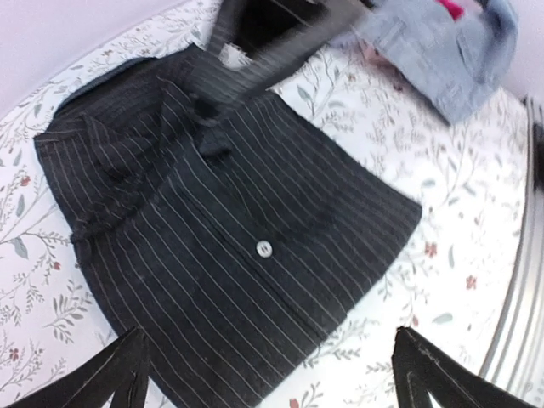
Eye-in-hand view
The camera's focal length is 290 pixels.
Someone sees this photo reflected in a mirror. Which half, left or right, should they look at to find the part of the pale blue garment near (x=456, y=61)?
left
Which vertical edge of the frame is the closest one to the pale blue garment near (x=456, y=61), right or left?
right
